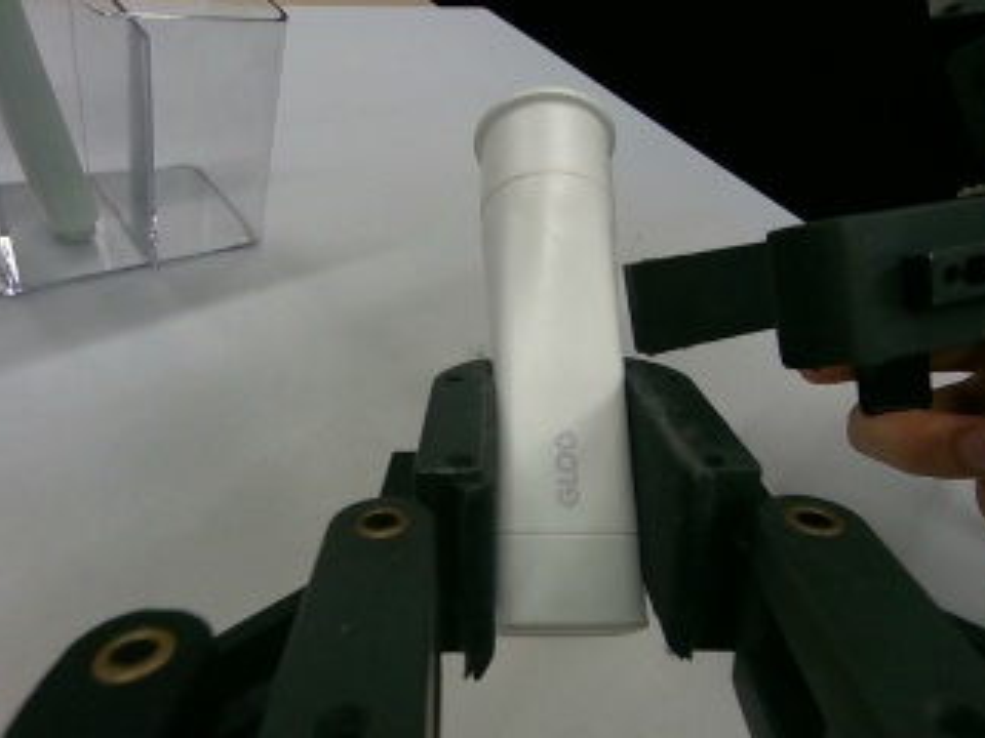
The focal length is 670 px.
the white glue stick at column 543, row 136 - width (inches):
0.7
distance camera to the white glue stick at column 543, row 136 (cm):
10.3
